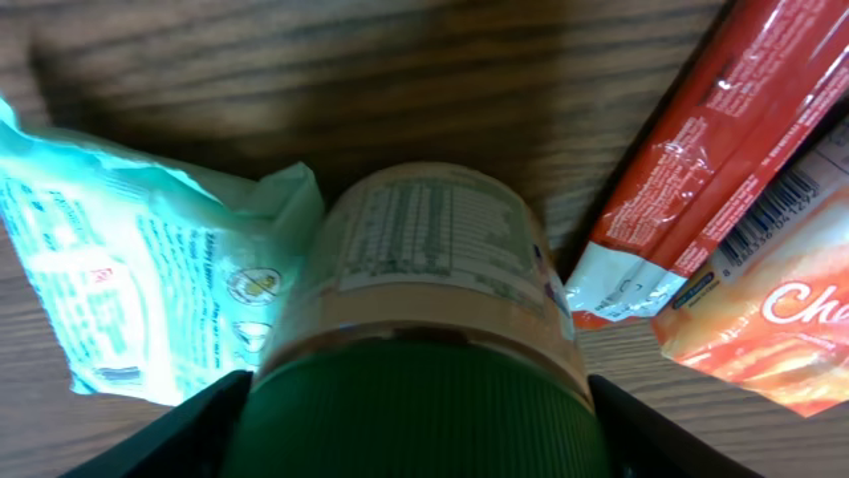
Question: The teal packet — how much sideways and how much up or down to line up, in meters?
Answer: 0.062 meters to the left and 0.027 meters up

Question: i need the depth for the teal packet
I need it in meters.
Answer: 0.103 meters

